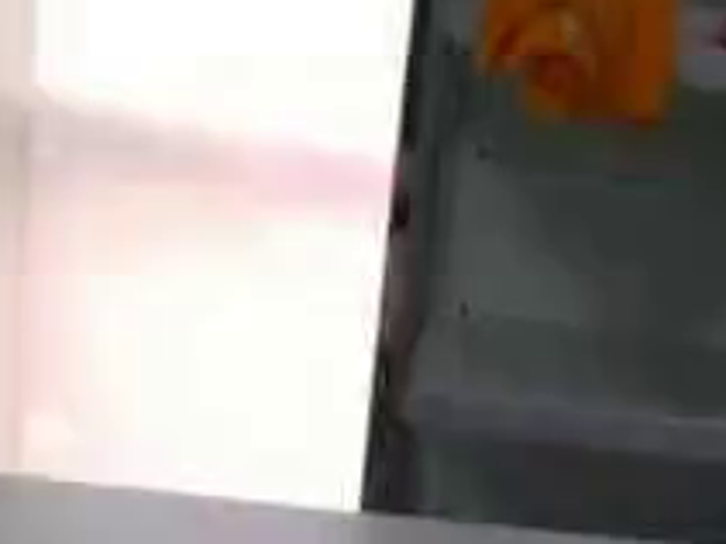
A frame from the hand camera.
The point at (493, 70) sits 108.3 cm from the camera.
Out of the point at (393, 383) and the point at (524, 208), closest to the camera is the point at (393, 383).
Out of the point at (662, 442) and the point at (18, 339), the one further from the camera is the point at (18, 339).
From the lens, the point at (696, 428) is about 110.2 cm away.
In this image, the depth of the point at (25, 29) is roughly 174.4 cm.
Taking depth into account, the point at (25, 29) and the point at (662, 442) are 108.7 cm apart.
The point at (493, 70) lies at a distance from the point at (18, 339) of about 97.5 cm.
